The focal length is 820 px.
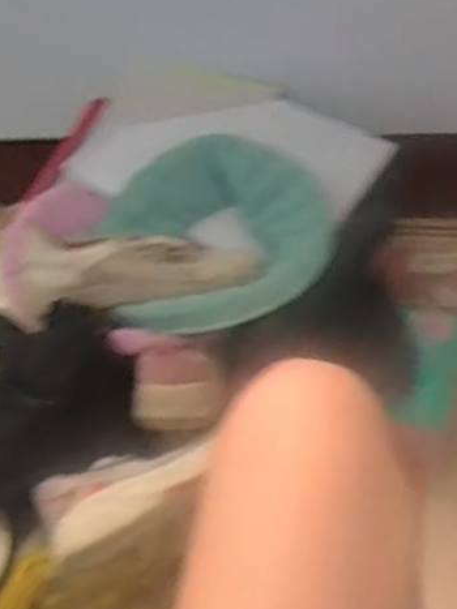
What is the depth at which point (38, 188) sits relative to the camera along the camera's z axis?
109.0cm

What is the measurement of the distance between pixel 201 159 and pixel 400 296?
33.8 cm

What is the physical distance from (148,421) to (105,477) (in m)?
0.08

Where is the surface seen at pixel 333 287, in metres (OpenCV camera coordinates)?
(0.122, -0.020, 0.950)

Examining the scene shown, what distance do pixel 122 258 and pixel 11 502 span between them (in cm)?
29.2

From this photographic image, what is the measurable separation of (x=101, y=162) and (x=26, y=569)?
52.9 centimetres

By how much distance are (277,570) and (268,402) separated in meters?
0.10

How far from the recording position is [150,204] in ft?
3.38

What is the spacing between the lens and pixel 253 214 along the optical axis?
3.270 ft

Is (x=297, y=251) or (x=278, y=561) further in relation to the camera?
(x=297, y=251)

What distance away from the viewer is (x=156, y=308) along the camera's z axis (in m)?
0.92

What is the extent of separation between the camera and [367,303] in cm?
99.1

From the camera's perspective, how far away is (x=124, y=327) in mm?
889

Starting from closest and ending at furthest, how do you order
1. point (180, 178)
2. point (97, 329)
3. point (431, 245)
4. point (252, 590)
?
point (252, 590) → point (97, 329) → point (180, 178) → point (431, 245)

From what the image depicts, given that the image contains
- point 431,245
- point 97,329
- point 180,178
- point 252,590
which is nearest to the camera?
point 252,590

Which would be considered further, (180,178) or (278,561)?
(180,178)

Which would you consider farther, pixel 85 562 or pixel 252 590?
pixel 85 562

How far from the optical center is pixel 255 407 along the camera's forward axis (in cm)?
52.0

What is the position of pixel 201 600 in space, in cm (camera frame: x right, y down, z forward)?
(-1.6, 17.2, 49.1)

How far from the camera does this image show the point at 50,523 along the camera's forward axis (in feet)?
2.87

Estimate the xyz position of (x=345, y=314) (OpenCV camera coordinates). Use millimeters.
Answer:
(139, 12, 974)

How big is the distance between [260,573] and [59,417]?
0.47m

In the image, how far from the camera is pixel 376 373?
1015 mm
